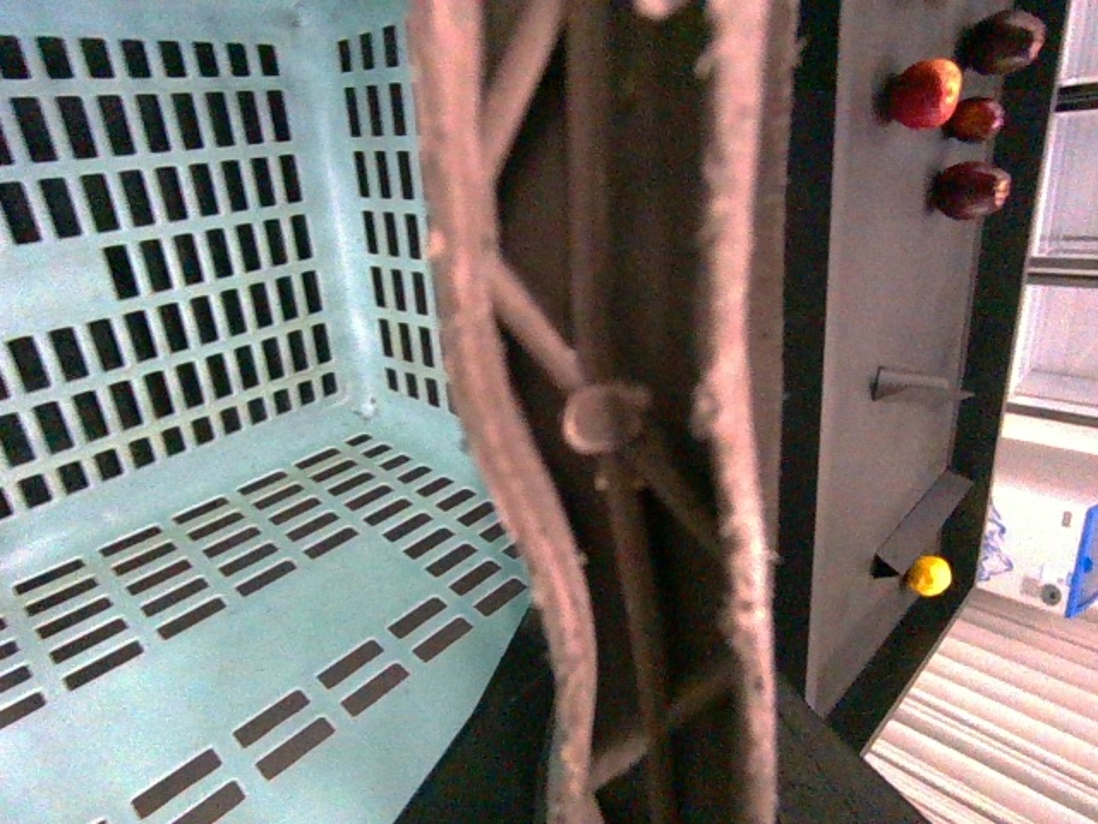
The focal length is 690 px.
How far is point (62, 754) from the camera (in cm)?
21.4
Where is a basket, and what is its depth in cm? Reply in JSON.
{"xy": [265, 599], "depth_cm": 26.8}
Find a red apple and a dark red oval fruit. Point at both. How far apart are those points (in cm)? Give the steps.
Red apple: pixel (923, 95), depth ~ 78.3 cm
Dark red oval fruit: pixel (970, 189), depth ~ 94.1 cm
Difference in the image plane ~ 16.2 cm
Depth difference = 94.1 - 78.3 = 15.8 cm
Straight-line distance = sqrt(difference in the image plane**2 + depth difference**2) = sqrt(16.2**2 + 15.8**2) = 22.6 cm
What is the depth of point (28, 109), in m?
0.236
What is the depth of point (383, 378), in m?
0.352
